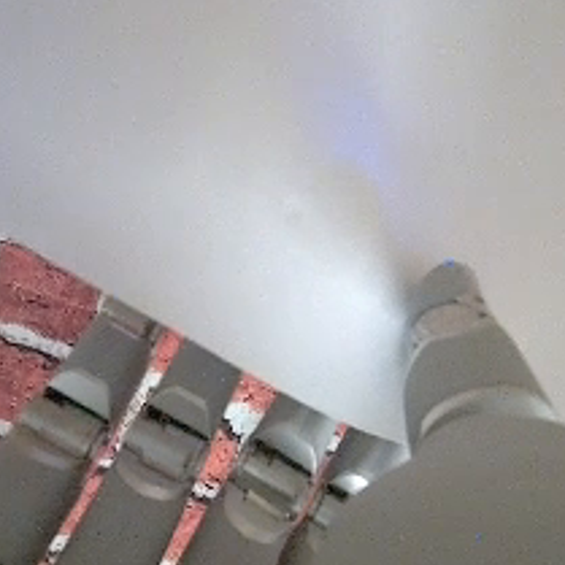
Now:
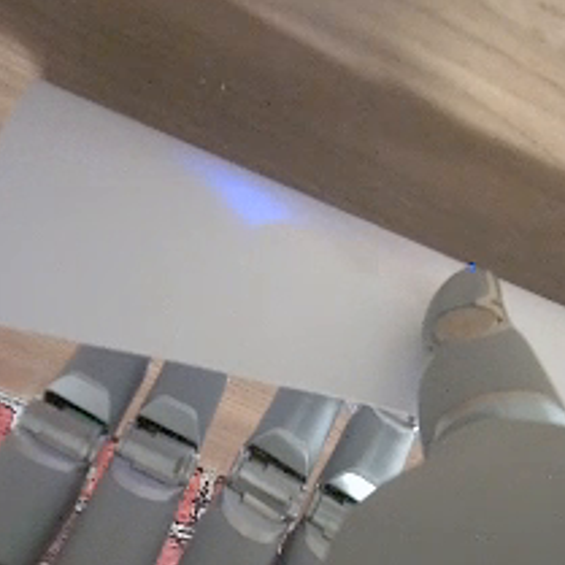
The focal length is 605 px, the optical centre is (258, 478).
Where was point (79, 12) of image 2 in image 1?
out of view
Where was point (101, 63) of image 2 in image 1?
out of view
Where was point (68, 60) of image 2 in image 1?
out of view
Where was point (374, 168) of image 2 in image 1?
out of view
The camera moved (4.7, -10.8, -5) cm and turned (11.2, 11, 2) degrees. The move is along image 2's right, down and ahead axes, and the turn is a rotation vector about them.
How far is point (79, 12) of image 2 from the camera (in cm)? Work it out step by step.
In image 1: out of view, so can't triangulate
Estimated depth ≈ 16.8 cm
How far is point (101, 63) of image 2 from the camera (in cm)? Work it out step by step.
In image 1: out of view, so can't triangulate
Estimated depth ≈ 18.2 cm
